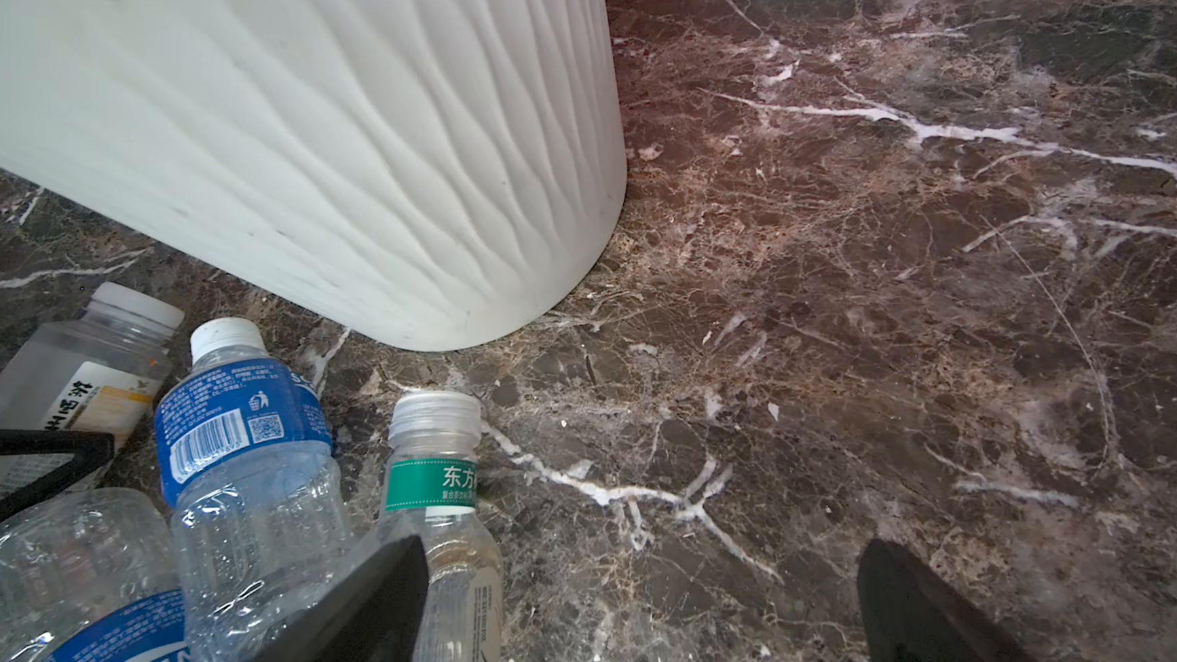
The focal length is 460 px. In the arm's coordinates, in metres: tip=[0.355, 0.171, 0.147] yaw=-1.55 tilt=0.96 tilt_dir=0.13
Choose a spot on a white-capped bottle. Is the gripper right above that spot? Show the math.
White-capped bottle: at (244, 434)
Going straight down, the gripper lands at: (681, 564)
Gap right in the image ≈ -0.188 m
Gap up in the image ≈ 0.049 m
Image right, in the arm's axes = (cos(yaw), sin(yaw)) = (cos(-1.55), sin(-1.55)) = (0.021, -1.000)
Image up, in the arm's axes = (-sin(yaw), cos(yaw)) = (1.000, 0.021)
Move = gap right * image right + gap up * image up = -0.188 * (0.021, -1.000) + 0.049 * (1.000, 0.021) = (0.045, 0.189) m
Goal = tip + move = (0.355, 0.171) + (0.045, 0.189) = (0.400, 0.360) m
Distance to move = sqrt(0.045^2 + 0.189^2) = 0.194 m
Lined up (within 0.02 m)? 0.194 >= 0.02, so no
